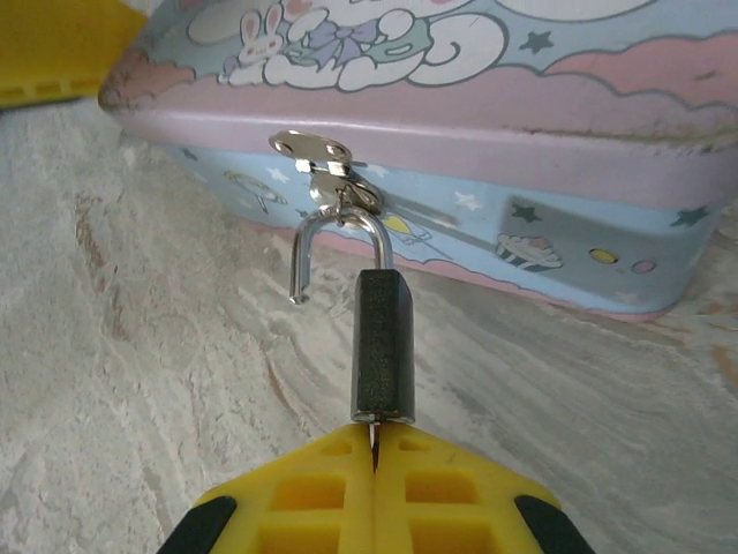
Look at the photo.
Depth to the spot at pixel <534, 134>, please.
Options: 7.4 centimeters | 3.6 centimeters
7.4 centimeters

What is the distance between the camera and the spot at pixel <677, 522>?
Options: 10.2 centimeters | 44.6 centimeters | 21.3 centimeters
10.2 centimeters

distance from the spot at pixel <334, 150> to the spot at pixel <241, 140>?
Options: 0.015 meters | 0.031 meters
0.031 meters

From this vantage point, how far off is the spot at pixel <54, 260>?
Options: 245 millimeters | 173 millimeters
245 millimeters

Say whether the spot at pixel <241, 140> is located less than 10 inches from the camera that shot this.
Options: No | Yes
Yes

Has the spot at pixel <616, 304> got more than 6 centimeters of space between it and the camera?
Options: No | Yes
Yes

